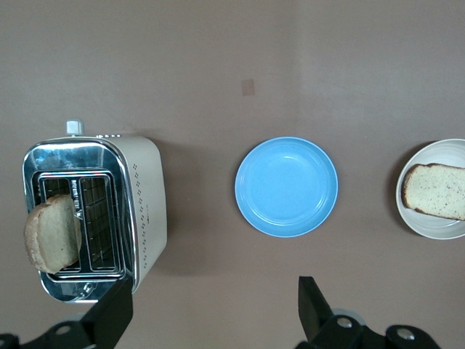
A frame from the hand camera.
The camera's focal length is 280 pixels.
Give a pixel on the toaster, and its distance along the optical axis in cm.
(142, 211), 42.8 cm
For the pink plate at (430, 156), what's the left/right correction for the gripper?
No pink plate in view.
